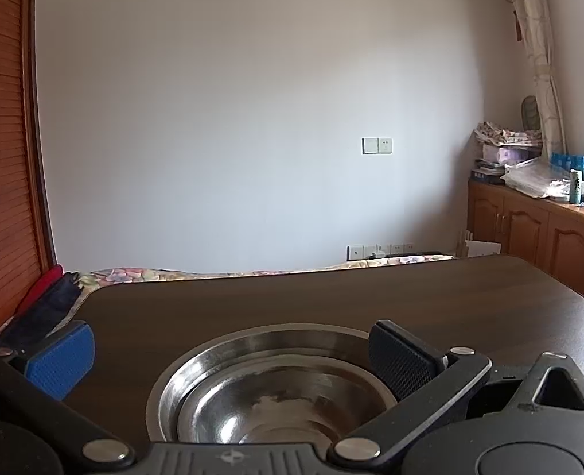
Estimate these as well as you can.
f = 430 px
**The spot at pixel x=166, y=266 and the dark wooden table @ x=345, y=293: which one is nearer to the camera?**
dark wooden table @ x=345, y=293

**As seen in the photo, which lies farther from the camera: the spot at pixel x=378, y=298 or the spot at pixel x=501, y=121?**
spot at pixel x=501, y=121

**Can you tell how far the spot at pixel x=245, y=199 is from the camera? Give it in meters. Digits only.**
2.24

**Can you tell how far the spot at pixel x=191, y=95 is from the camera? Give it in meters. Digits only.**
2.10

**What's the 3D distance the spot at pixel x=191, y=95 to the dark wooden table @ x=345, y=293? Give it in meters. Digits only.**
1.85

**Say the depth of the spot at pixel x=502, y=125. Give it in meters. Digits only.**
2.15

